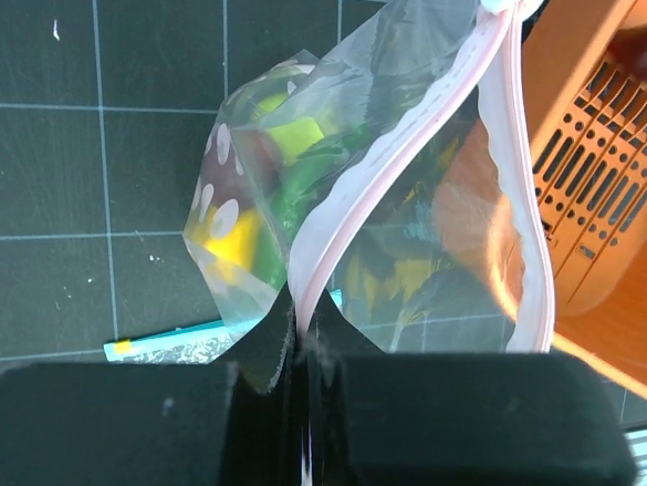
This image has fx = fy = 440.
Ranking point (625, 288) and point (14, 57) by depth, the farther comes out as point (625, 288).
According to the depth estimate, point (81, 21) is 34 cm from the camera.
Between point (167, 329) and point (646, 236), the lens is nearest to point (167, 329).
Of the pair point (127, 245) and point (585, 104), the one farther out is point (585, 104).
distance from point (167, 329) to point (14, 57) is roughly 26 cm
